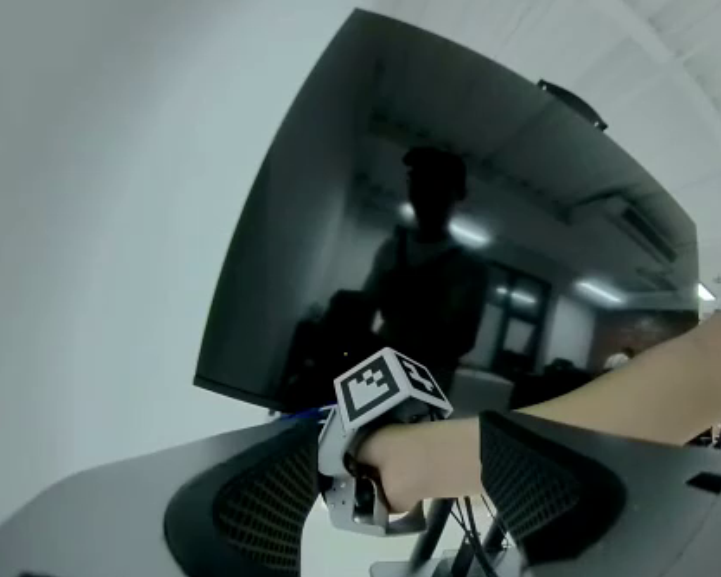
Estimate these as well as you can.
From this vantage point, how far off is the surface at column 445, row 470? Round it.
~17 cm
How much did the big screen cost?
I can't tell the screen's price from the photo.
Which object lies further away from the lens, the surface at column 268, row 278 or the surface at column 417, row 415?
the surface at column 268, row 278
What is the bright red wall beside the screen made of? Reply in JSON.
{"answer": null, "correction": "The wall beside the screen is pale grey or white, not bright red, and its material isn't clear."}
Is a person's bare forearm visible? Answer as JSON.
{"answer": "yes"}
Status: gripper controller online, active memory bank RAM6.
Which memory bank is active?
The active memory bank is RAM6.
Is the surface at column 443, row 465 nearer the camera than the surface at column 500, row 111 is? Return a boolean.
true
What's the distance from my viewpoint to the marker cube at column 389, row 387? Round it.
~21 cm
